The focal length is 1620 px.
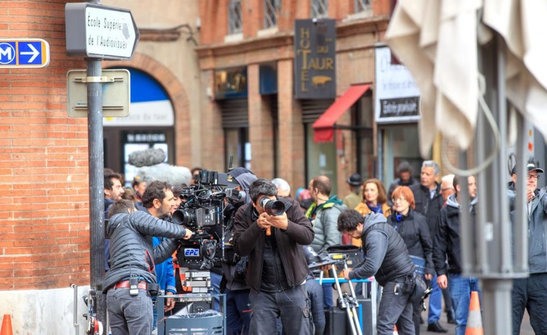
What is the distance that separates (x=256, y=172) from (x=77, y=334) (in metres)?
27.9

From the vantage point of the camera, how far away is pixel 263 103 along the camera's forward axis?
136ft

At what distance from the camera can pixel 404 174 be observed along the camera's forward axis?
24544 mm

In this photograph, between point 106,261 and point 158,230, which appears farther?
point 106,261

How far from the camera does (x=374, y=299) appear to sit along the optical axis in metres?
16.3

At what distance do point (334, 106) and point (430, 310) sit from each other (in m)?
16.5

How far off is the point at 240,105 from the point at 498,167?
120 ft

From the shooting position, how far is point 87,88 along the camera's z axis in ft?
43.8

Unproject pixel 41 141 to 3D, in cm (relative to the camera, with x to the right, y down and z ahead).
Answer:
(-217, -25, 1516)

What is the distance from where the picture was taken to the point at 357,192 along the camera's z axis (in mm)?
25784

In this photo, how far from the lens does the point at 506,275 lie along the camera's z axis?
6.84 m

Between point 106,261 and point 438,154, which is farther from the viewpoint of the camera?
point 438,154

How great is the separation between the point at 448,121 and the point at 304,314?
24.2 ft

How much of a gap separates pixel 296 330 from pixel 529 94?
23.2 ft

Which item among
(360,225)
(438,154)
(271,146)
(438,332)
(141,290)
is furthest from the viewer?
(271,146)

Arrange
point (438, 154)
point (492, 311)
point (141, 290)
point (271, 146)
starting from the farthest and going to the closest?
point (271, 146) → point (438, 154) → point (141, 290) → point (492, 311)

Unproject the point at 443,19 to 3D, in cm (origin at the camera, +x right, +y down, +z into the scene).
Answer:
(69, -60, 655)

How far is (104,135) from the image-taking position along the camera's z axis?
43259mm

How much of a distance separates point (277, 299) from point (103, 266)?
1489 mm

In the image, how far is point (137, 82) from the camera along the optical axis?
43.4 meters

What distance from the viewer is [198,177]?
13947 mm

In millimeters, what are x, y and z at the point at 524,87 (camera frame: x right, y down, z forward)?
(1086, -345, 6994)

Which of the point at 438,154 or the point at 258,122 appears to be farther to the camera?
the point at 258,122
